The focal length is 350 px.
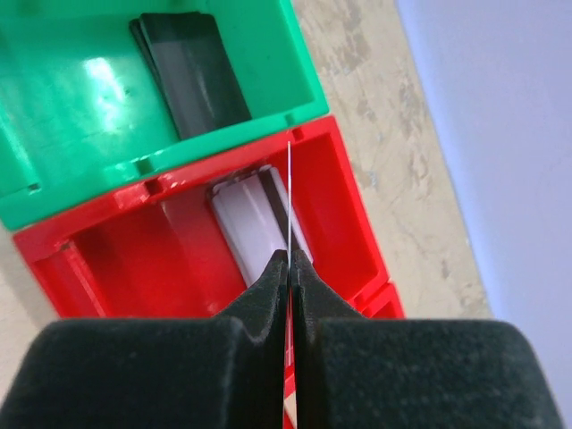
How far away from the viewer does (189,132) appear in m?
0.237

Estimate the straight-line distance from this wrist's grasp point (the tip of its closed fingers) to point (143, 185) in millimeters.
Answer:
70

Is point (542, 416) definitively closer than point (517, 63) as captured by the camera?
Yes

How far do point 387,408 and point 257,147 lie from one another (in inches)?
6.63

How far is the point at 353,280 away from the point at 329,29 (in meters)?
0.246

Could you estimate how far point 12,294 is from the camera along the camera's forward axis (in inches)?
7.24

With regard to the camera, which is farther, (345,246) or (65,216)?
(345,246)

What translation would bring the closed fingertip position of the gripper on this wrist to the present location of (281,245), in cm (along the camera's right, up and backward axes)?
(-0.7, -0.4, -12.4)

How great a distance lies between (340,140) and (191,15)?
0.449ft

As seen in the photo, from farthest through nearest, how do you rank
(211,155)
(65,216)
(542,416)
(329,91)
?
(329,91), (211,155), (65,216), (542,416)

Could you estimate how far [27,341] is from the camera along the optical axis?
0.186m

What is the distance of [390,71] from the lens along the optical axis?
0.392 m

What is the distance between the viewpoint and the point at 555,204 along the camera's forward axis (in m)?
0.404

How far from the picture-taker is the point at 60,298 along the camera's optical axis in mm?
167

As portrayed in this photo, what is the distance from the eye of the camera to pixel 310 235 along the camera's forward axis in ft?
0.922

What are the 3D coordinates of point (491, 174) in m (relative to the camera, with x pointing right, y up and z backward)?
(0.253, 0.057, -0.442)

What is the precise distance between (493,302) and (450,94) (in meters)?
0.294

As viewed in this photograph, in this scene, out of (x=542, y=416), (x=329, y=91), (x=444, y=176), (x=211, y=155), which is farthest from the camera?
(x=444, y=176)

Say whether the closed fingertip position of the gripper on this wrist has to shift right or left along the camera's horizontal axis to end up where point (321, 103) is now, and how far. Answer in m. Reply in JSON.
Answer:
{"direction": "right", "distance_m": 0.019}

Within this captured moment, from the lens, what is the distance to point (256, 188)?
0.263 meters

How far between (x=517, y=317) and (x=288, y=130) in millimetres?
476

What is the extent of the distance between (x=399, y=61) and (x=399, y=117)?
0.226 ft

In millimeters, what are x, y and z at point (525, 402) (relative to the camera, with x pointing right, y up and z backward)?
(20, -16, -30)

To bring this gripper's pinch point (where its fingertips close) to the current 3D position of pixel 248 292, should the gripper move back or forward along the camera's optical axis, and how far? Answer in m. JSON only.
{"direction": "back", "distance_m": 0.053}

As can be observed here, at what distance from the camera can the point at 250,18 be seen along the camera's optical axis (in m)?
0.225

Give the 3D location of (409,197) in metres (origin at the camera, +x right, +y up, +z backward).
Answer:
(0.133, 0.025, -0.395)

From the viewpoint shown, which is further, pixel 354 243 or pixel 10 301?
pixel 354 243
